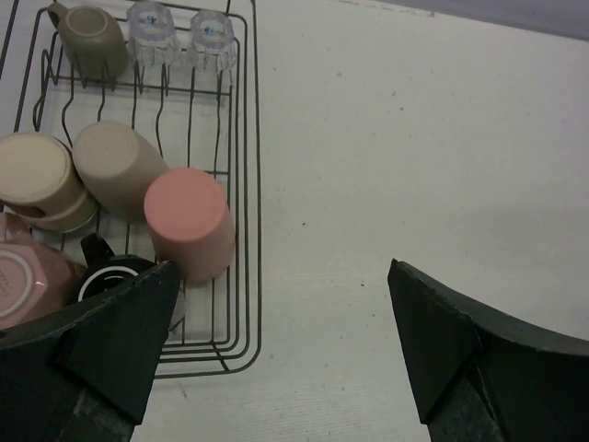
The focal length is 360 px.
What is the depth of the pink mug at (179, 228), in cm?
26.8
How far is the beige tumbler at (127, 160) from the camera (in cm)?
30.8
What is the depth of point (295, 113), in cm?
49.0
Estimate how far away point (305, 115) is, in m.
0.493
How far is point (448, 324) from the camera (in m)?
0.083
